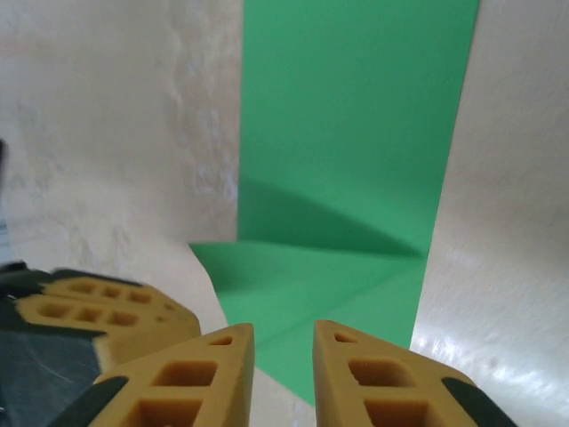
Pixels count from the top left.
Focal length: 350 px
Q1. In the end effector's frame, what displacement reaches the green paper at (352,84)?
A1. right: 0.026 m, up: 0.056 m and forward: 0.075 m

